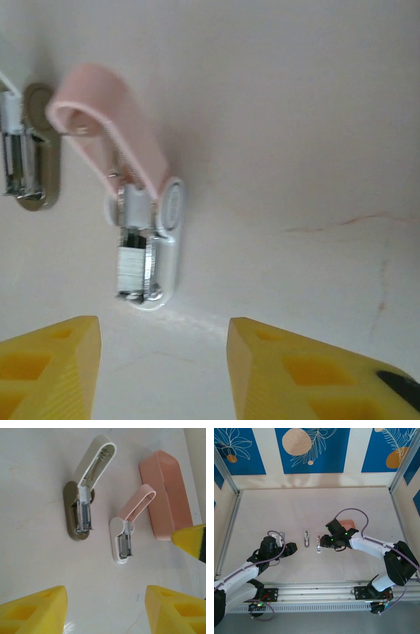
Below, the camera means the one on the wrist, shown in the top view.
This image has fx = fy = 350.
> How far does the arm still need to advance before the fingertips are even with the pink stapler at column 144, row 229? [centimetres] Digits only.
5.7
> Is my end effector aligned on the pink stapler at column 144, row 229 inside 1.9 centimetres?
Yes
